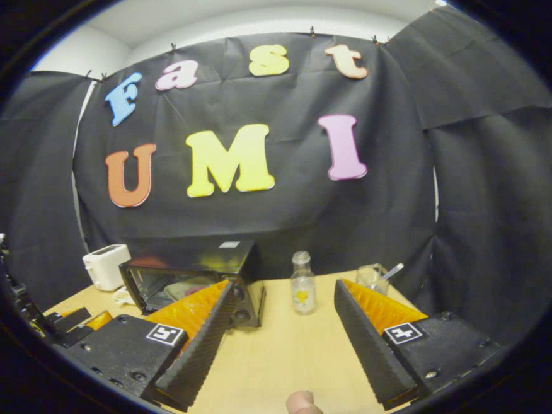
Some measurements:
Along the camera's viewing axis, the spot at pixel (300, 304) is 45.1cm out.
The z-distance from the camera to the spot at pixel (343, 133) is 74.2cm.
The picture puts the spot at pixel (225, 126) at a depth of 76.9cm.
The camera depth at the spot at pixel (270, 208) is 78.0cm.
